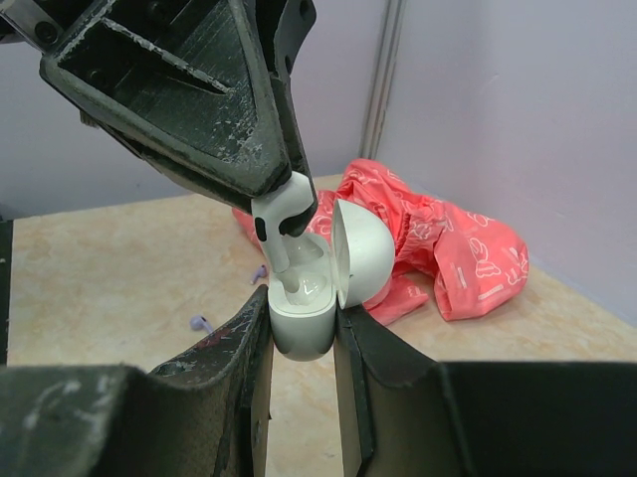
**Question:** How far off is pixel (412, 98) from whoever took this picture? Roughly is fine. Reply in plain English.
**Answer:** The range from the camera to pixel (412, 98) is 82 centimeters.

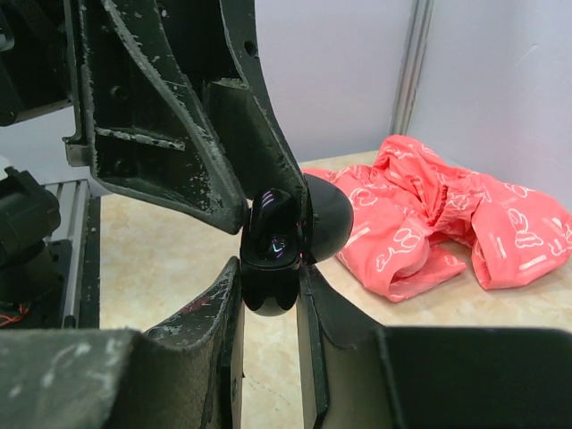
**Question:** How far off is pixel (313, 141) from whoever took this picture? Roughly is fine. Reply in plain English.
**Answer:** The range from the camera to pixel (313, 141) is 83 centimeters.

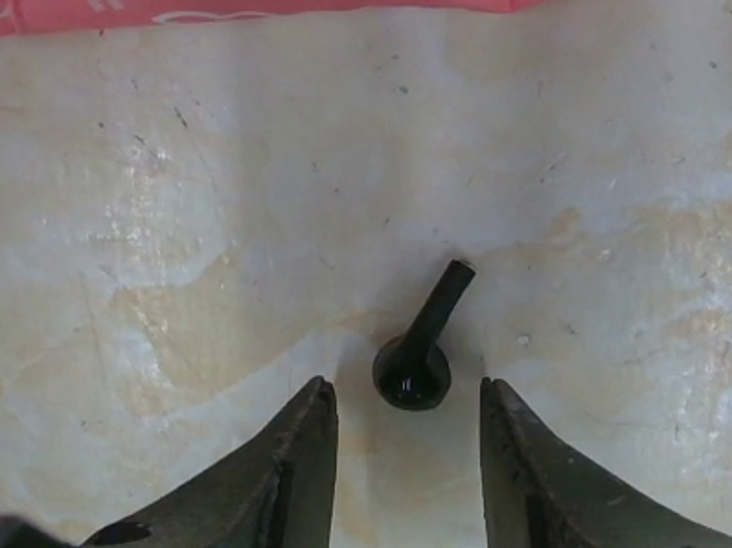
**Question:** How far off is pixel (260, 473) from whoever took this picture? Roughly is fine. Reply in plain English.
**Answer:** The range from the camera to pixel (260, 473) is 10 centimeters.

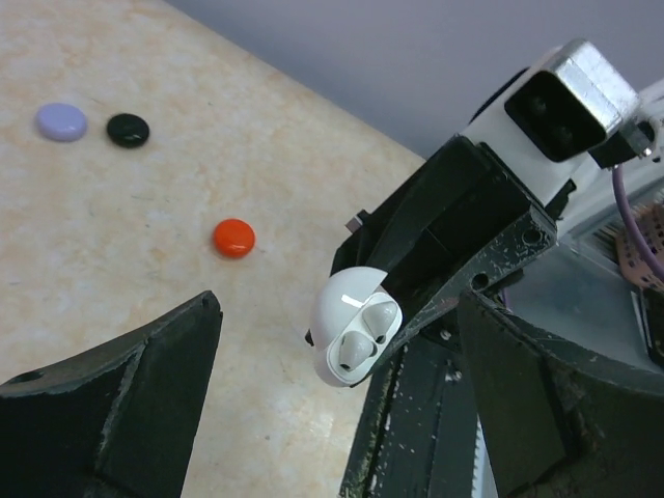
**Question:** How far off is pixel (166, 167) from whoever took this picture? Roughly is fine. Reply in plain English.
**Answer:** The range from the camera to pixel (166, 167) is 50 centimeters.

